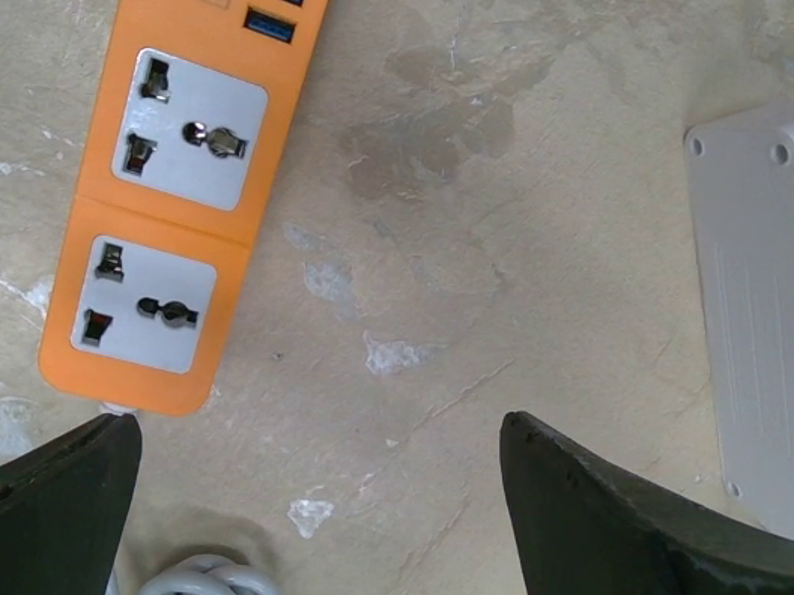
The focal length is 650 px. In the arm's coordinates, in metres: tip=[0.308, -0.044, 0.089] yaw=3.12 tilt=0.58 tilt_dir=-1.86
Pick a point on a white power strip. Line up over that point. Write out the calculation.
White power strip: pixel (790, 163)
Going straight down, the gripper lands at: (287, 332)
Gap right in the image ≈ 0.141 m
Gap up in the image ≈ 0.058 m
Image right, in the arm's axes = (cos(yaw), sin(yaw)) = (cos(3.12), sin(3.12)) = (-1.000, 0.022)
Image up, in the arm's axes = (-sin(yaw), cos(yaw)) = (-0.022, -1.000)
Move = gap right × image right + gap up × image up = 0.141 × (-1.000, 0.022) + 0.058 × (-0.022, -1.000) = (-0.142, -0.055) m
Target = tip + move = (0.308, -0.044) + (-0.142, -0.055) = (0.166, -0.099) m
Distance to move = √((-0.142)² + (-0.055)²) = 0.152 m
Lined up to begin with (within 0.02 m)? 0.152 ≥ 0.02, so no
